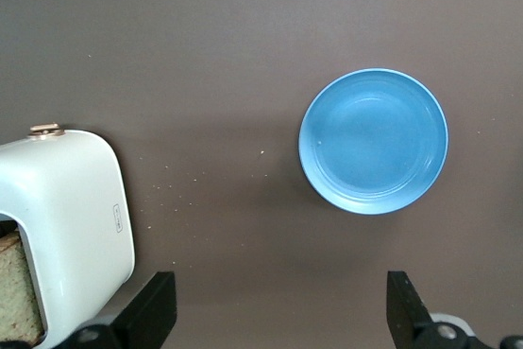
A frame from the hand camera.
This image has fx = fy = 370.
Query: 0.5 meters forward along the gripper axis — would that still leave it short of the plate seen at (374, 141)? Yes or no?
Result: no
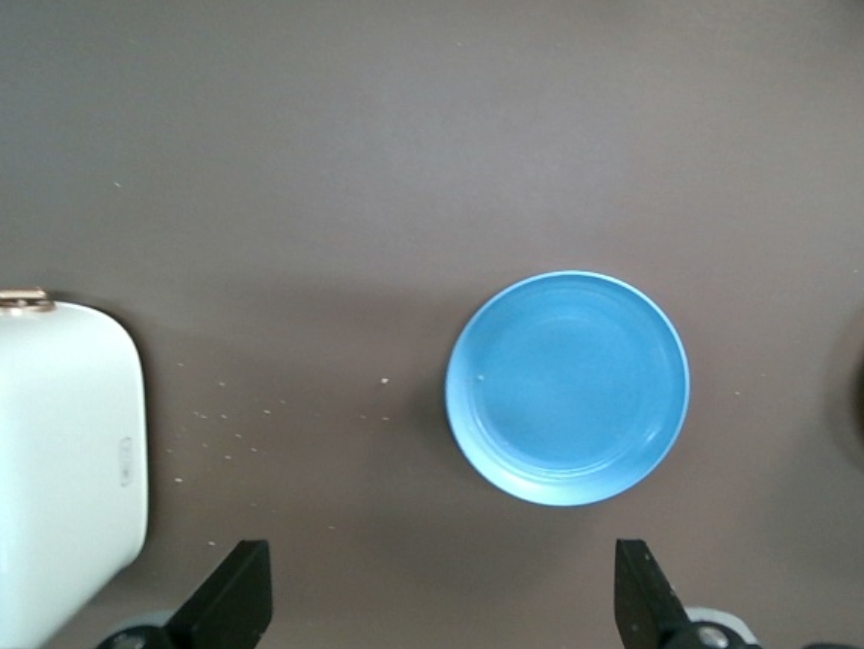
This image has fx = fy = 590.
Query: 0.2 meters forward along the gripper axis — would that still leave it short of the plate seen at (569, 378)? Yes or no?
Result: yes
